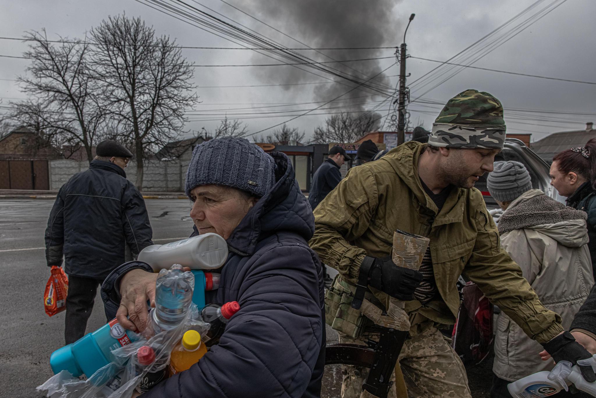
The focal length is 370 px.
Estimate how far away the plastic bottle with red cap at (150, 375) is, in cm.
92.4
